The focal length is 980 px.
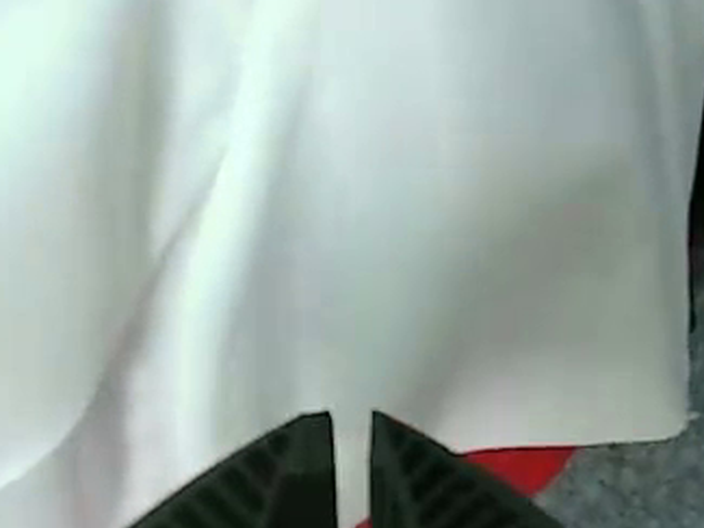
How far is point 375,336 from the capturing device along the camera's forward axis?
12.6 cm

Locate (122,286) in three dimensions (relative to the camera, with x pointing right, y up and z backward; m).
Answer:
(-0.026, -0.003, -0.111)

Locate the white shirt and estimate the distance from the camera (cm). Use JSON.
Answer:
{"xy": [128, 78], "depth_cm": 10.8}

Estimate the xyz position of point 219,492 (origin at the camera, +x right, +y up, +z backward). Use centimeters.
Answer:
(-1.5, -2.5, -10.8)

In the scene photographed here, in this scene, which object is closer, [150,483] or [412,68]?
[412,68]

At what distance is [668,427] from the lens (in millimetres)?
150

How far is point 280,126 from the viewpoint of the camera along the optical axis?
4.52 inches

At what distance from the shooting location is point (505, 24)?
0.112 metres

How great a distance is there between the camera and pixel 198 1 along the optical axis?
0.358ft

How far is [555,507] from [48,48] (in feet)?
0.462

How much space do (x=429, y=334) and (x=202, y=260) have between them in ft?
0.105

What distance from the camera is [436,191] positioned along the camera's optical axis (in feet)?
0.391

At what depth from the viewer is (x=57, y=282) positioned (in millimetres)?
106

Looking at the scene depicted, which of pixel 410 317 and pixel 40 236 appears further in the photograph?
pixel 410 317

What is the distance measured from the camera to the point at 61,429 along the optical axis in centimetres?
11.1
